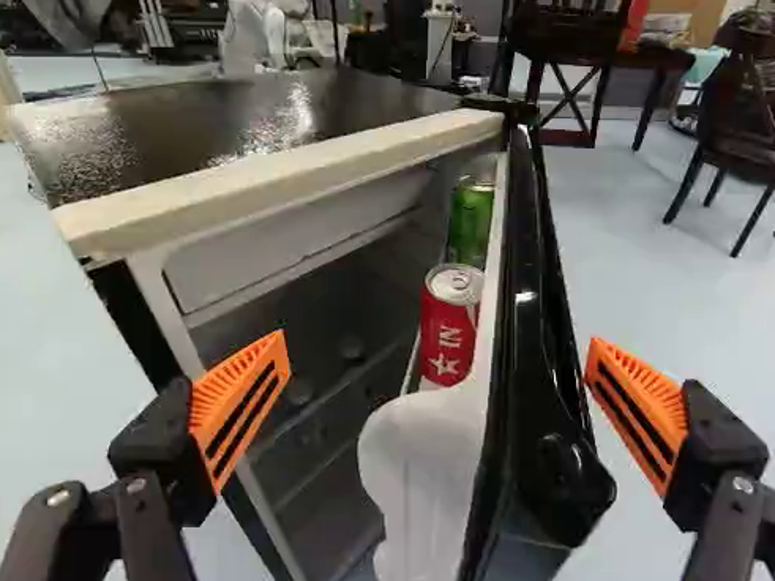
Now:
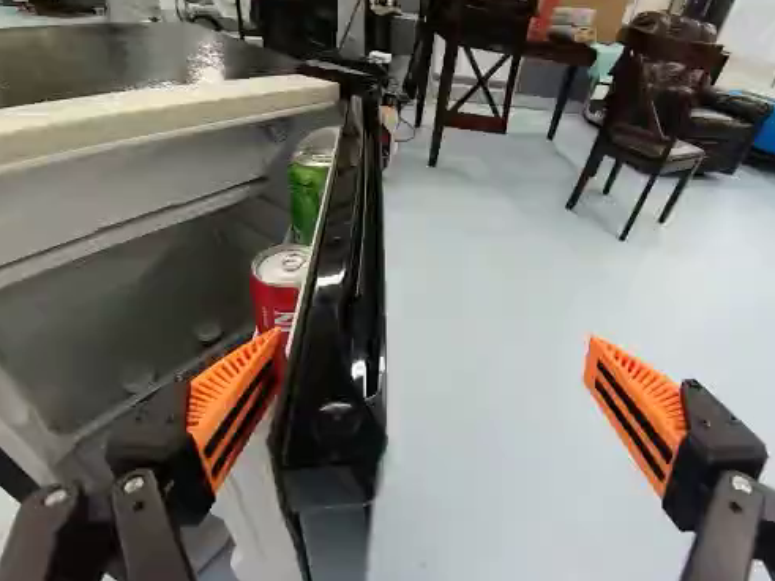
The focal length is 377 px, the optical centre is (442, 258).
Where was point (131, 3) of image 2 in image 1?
[242, 51]
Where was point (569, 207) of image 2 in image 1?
[666, 222]
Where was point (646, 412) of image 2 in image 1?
on the gripper
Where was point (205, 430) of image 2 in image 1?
on the gripper
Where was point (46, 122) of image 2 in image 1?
[305, 167]
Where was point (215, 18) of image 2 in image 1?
[315, 58]
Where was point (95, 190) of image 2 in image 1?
[304, 224]
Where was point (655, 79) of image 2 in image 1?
[769, 82]
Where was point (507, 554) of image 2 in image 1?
out of view
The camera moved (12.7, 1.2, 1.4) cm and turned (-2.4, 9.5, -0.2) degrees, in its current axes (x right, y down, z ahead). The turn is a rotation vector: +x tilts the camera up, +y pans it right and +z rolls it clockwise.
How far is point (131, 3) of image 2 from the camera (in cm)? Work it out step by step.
In image 1: (242, 51)
Lens distortion: too large to triangulate
Depth ~ 245.0 cm
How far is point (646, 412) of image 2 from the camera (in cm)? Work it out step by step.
In image 1: it moves with the camera, so can't triangulate
Depth ~ 13.1 cm
